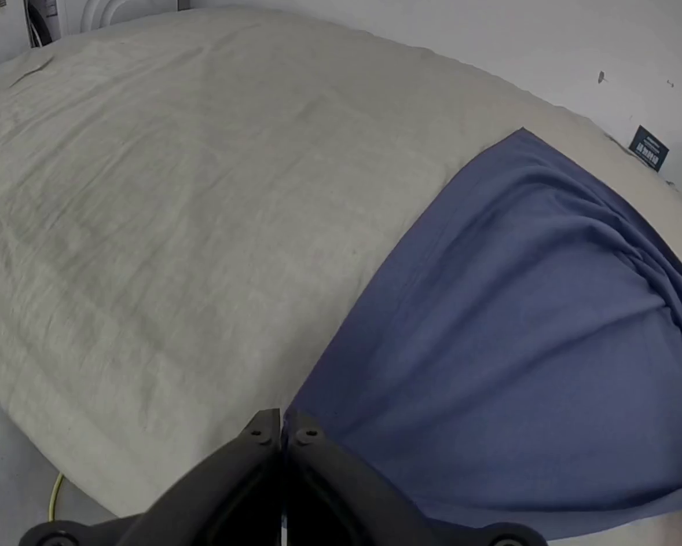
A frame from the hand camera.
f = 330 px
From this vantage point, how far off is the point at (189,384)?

12.3 cm

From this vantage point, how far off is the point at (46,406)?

10.0 cm

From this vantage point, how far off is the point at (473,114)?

41.7 cm

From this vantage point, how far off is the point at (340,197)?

22.3 cm

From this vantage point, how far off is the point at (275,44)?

48.5 cm

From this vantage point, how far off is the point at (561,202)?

30.3 cm

